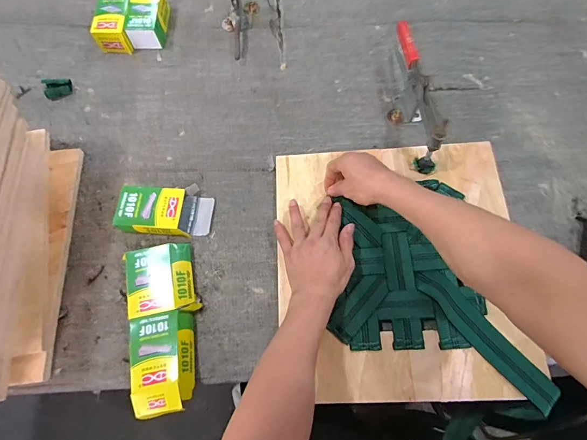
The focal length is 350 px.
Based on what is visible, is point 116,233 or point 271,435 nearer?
point 271,435

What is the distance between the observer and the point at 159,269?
0.584m

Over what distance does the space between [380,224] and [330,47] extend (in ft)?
1.391

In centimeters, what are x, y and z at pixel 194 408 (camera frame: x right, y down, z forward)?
(-28.1, 53.9, 100.8)

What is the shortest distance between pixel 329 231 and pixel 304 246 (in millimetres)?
45

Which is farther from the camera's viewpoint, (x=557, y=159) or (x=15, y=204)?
(x=557, y=159)

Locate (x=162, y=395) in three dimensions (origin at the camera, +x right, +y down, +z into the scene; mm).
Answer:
(-185, 249, 503)

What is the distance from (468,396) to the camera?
49.5cm

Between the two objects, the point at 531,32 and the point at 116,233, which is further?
the point at 531,32

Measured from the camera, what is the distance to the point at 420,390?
505mm

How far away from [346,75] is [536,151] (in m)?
0.402

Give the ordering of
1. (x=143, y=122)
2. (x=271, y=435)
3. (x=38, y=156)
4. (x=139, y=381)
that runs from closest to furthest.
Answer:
1. (x=271, y=435)
2. (x=139, y=381)
3. (x=38, y=156)
4. (x=143, y=122)

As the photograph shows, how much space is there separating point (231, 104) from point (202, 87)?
7.7cm

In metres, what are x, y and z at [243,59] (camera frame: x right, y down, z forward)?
(-0.104, -0.337, 0.759)

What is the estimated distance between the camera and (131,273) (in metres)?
0.580

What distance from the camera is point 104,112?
0.726 m

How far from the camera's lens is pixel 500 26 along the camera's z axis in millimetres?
769

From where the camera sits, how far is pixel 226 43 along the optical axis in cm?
77.6

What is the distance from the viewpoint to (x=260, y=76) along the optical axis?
29.27 inches

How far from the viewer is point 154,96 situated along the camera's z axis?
73.4cm

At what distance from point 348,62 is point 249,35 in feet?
0.745

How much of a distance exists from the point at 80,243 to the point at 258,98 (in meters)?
0.425

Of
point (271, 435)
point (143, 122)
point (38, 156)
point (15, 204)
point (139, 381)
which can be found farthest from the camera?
point (143, 122)
